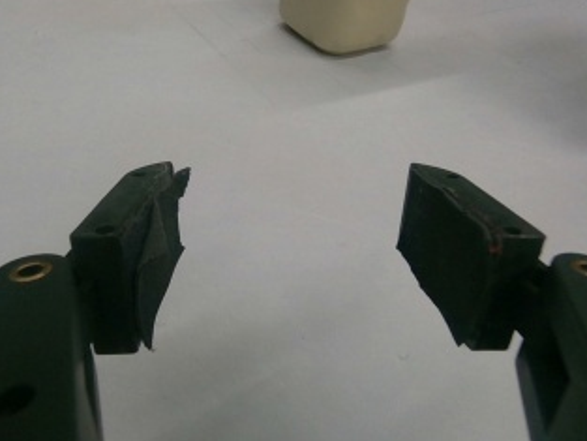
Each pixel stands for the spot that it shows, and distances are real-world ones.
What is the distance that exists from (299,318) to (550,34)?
434 millimetres

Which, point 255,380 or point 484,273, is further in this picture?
point 255,380

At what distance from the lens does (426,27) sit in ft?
1.261

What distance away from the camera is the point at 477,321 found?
0.269 ft

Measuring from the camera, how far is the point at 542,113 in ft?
0.997

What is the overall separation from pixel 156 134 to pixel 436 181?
16.7cm

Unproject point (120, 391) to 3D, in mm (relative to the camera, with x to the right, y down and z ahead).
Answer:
(-56, 55, 128)

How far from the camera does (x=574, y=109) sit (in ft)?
1.033

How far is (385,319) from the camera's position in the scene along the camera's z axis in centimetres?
16.3

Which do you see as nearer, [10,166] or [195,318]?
[195,318]

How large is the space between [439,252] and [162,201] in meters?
0.065

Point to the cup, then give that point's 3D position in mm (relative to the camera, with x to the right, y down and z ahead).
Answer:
(346, 17), at (36, -142, 287)

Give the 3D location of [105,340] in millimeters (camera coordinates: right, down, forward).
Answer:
(-38, 25, 81)

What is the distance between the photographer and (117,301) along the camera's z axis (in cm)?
7.8

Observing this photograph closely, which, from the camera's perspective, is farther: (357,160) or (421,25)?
(421,25)

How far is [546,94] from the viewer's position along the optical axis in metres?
0.326

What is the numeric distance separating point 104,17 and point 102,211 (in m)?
0.290

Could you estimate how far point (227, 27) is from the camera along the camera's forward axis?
32.4 centimetres
